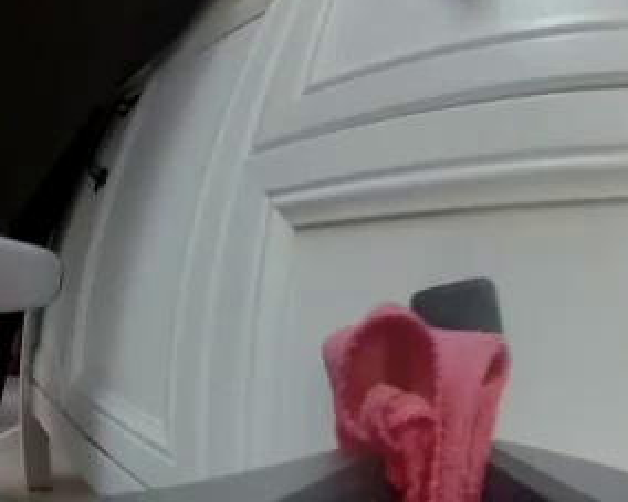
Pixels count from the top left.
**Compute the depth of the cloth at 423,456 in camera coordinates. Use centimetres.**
roughly 6.9 cm

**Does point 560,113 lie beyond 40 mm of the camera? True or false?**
true

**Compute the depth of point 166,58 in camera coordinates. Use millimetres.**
roughly 422 mm

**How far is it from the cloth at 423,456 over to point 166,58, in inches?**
roughly 20.1 in

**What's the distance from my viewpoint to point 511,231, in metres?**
roughly 0.105 m

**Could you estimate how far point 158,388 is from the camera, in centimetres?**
roughly 23.2 cm

